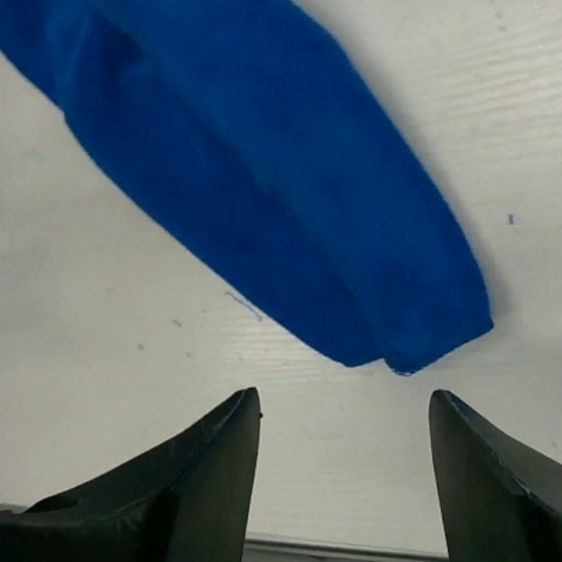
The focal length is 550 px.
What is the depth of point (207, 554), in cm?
9.8
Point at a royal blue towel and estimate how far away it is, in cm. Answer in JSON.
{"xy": [221, 106], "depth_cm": 23.3}
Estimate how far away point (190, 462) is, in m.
0.093
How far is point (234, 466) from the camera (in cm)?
12.0
